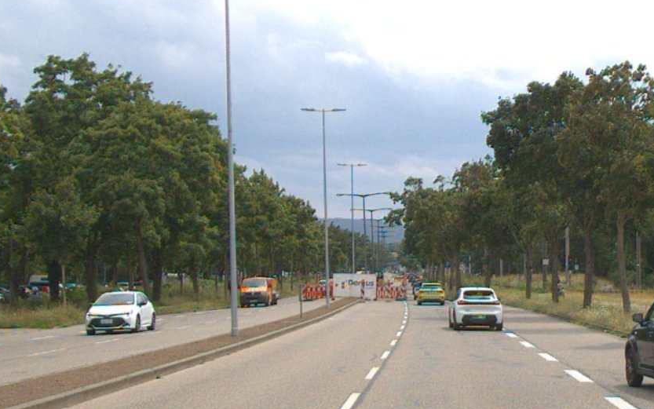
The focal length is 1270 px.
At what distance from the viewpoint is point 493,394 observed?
1809 centimetres

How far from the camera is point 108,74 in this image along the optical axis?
79618 mm

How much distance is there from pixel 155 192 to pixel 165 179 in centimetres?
141

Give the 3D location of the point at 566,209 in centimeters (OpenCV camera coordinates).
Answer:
(1345, 24, 7055)

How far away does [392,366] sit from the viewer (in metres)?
24.5

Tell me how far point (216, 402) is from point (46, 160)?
67572 mm

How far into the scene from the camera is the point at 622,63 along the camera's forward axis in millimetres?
46985

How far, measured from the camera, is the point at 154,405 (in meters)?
16.9

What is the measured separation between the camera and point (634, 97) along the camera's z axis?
4733cm

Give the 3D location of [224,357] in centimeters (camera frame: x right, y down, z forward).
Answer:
(-216, 311, 2732)

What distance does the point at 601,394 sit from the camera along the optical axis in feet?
60.2

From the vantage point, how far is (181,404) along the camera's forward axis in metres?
16.9

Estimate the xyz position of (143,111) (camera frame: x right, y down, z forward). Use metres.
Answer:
(-10.34, -5.04, 74.94)

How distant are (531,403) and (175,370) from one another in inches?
312

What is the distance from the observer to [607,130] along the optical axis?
1758 inches

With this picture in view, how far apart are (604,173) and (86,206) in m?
33.9

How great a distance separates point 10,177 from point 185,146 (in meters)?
11.2

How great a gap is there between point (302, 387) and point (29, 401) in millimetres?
4904
